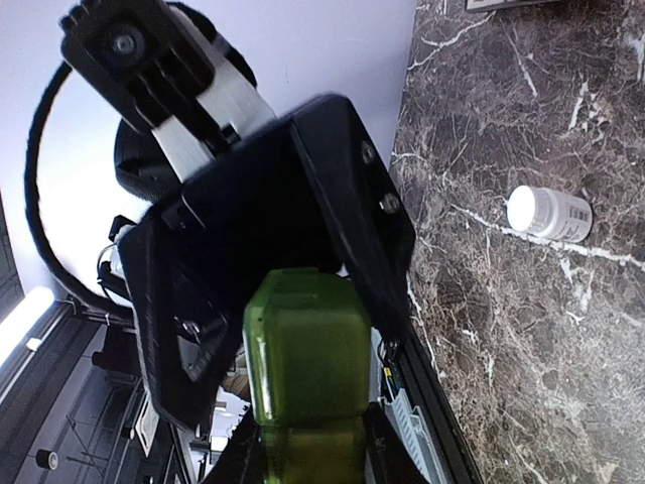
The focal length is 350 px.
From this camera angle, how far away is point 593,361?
0.537 feet

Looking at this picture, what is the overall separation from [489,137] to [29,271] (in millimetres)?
1048

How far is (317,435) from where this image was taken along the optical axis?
0.07m

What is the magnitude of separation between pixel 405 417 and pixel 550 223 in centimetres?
36.1

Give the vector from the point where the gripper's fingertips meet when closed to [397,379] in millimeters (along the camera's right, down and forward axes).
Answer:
(126, 152, 384)

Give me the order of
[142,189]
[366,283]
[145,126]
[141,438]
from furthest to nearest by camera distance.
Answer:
[141,438] → [142,189] → [145,126] → [366,283]

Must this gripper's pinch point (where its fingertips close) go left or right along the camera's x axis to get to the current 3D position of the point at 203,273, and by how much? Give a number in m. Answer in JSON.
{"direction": "left", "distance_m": 0.045}

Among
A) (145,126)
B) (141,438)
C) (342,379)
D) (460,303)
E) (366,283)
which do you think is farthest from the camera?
(141,438)

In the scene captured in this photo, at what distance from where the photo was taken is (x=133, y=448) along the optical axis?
3.76m

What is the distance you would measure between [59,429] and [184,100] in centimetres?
403.6

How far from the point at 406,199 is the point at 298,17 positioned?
0.39 meters

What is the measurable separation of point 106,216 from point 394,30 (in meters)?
0.70

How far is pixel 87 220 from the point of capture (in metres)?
0.67

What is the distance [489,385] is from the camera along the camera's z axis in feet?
0.89

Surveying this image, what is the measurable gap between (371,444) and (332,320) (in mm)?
34

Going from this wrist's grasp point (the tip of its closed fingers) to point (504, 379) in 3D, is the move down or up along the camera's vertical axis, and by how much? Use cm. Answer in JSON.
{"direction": "down", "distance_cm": 6.7}

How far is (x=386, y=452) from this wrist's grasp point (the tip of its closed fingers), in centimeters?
3.2

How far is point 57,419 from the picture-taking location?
254.3 cm

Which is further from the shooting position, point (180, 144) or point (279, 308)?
point (180, 144)

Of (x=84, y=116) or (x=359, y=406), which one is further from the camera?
(x=84, y=116)

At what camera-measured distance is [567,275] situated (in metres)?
0.20

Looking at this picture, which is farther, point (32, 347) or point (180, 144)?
point (32, 347)

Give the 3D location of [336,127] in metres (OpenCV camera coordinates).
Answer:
(0.008, -0.037, 0.108)

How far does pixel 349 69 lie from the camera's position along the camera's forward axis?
582 mm

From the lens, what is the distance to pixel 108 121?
58.3 cm

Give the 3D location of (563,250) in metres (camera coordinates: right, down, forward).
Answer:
(0.183, 0.006, 0.206)

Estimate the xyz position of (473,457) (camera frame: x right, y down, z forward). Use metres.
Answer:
(0.156, 0.208, 0.266)
